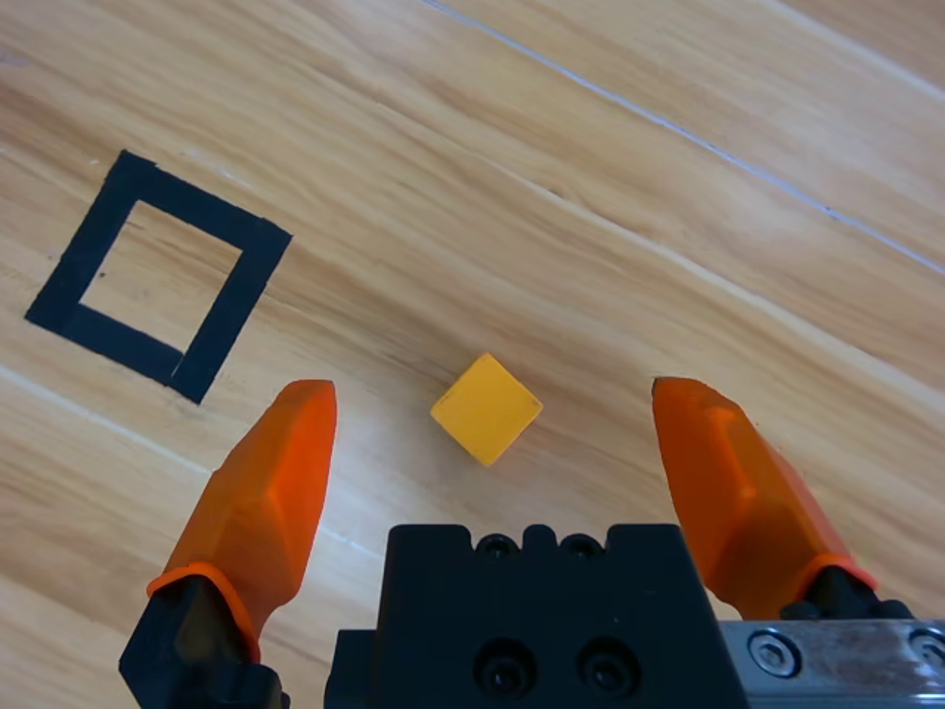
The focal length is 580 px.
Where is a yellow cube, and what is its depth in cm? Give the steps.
Location: (488, 409)
Endpoints: (456, 441), (514, 379)
Apparent span = sqrt((514 - 456)^2 + (441 - 379)^2) = 85 px
Physical span: about 4.0 cm
Depth = focal length * physical span / apparent span = 580 * 4.0 / 85 = 27.3 cm
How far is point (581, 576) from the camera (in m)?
0.07
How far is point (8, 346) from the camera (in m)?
0.30
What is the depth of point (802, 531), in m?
0.09
